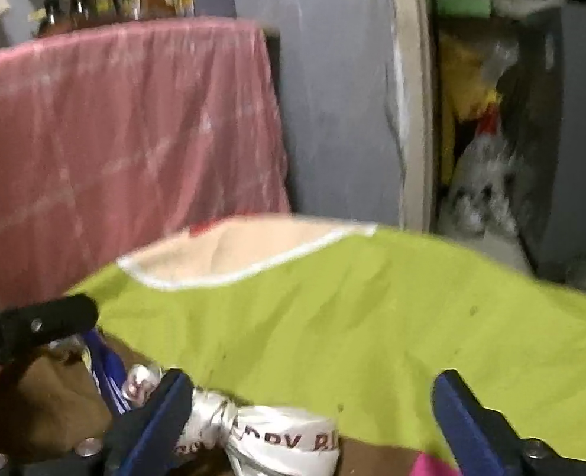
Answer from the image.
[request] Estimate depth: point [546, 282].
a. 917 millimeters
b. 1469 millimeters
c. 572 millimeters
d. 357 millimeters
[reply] a
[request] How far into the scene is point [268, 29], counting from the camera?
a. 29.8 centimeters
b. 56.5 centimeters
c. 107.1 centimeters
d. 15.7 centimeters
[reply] b
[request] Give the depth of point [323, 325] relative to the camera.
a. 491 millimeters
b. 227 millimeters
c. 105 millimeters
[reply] b
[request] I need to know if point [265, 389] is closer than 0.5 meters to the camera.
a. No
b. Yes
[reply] b
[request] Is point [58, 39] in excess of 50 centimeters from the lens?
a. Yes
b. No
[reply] b
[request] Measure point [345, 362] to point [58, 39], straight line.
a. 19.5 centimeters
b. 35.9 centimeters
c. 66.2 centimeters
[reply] b
